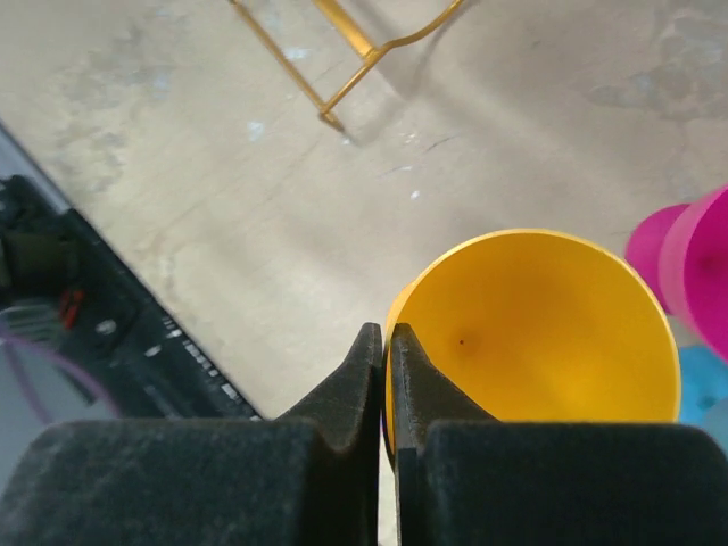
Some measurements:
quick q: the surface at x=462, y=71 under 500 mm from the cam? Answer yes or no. yes
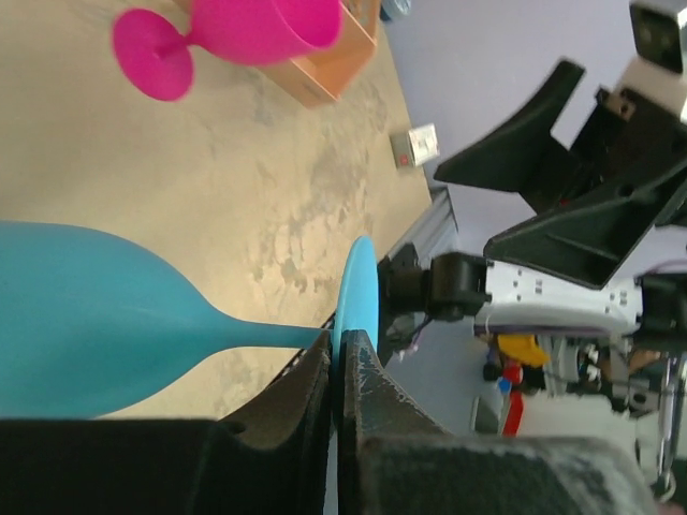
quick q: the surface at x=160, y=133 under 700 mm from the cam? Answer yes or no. yes
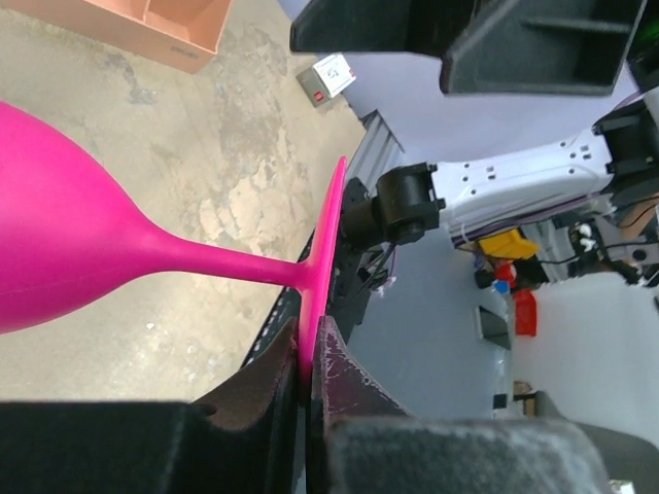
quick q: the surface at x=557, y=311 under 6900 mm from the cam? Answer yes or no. yes
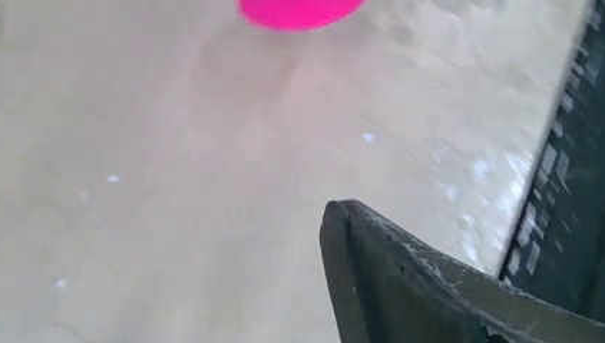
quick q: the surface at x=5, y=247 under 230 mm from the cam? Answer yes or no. no
